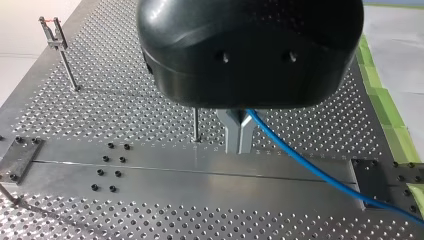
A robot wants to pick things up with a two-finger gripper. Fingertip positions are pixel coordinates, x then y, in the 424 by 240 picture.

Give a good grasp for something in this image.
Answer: [[37, 40], [71, 26]]

